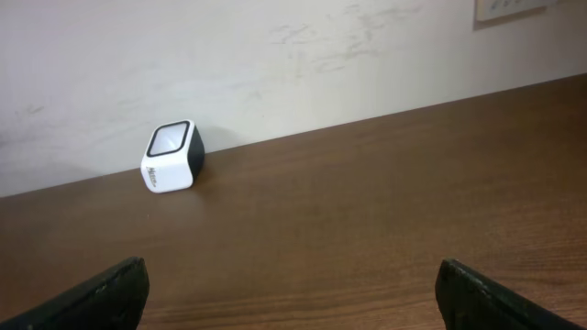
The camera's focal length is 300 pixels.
Q: Which is the far one, the spot at pixel (174, 152) or the spot at pixel (156, 310)?
(A) the spot at pixel (156, 310) (B) the spot at pixel (174, 152)
A: B
Q: Of the spot at pixel (321, 313) and the spot at pixel (120, 177), which is a longer way from the camera?
(A) the spot at pixel (321, 313) (B) the spot at pixel (120, 177)
A: B
Q: Does the spot at pixel (392, 133) sit beyond the 10 inches mark from the camera?
(A) Yes (B) No
A: A
Q: How much is the distance from the spot at pixel (87, 297) to the spot at pixel (402, 297)?
(A) 10 inches (B) 16 inches (C) 26 inches
A: A
